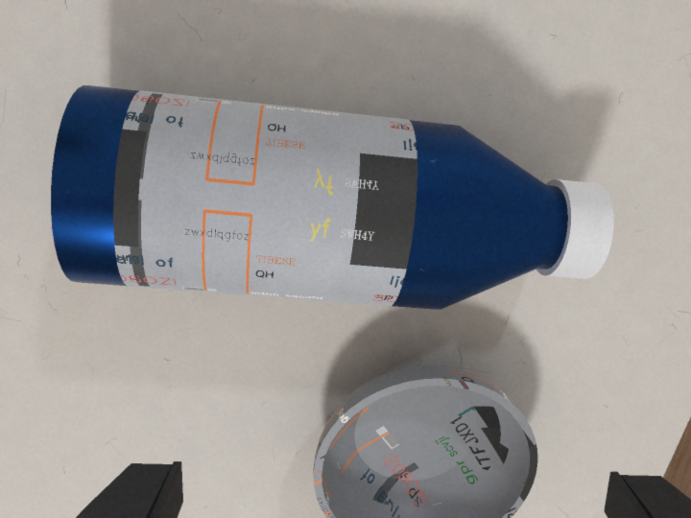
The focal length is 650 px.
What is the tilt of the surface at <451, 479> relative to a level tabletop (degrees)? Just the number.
37
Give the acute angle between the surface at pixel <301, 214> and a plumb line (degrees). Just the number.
77
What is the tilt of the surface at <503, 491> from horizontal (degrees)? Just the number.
74
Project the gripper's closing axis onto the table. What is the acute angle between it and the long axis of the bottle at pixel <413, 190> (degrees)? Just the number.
5
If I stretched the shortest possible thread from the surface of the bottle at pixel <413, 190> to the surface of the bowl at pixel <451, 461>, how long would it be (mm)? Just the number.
31
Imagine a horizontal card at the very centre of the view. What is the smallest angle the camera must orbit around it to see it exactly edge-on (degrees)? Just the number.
66
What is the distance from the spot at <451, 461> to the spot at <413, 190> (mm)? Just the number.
144
